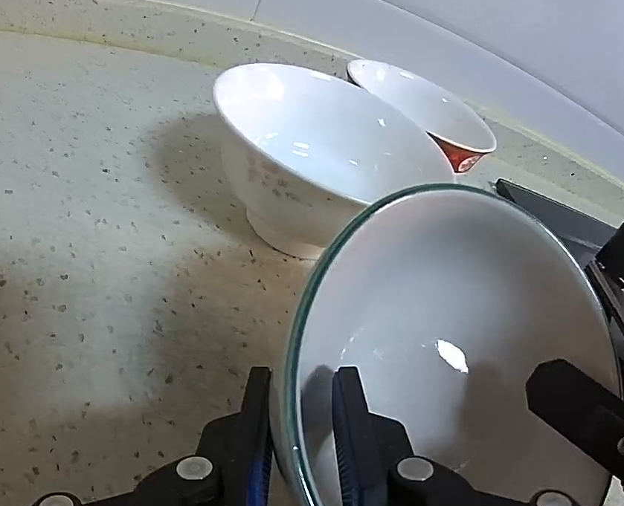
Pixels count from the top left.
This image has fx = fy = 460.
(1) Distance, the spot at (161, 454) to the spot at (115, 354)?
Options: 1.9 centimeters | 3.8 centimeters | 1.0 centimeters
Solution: 3.8 centimeters
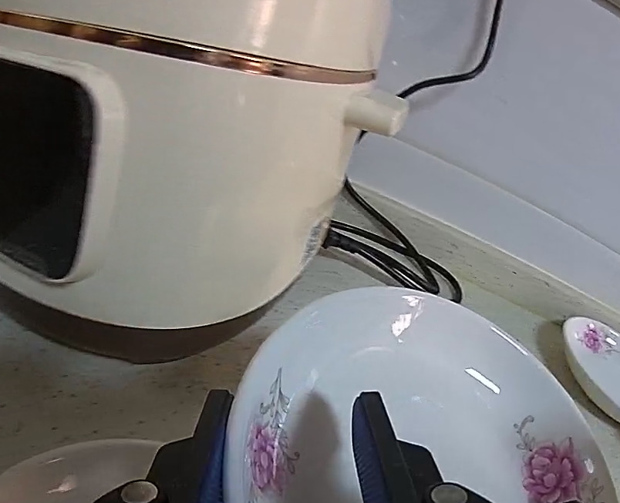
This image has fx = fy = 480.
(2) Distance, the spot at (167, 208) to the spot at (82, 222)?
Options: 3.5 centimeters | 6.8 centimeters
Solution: 3.5 centimeters
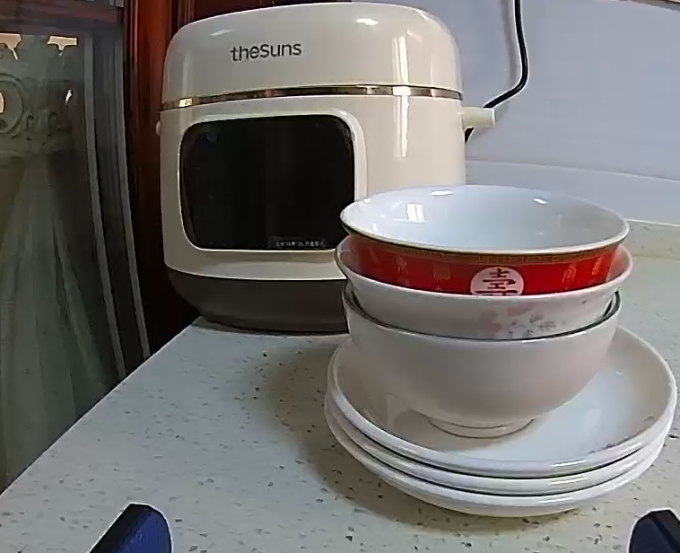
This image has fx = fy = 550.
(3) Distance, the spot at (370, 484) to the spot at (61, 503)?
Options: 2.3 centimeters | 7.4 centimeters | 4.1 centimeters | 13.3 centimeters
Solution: 13.3 centimeters
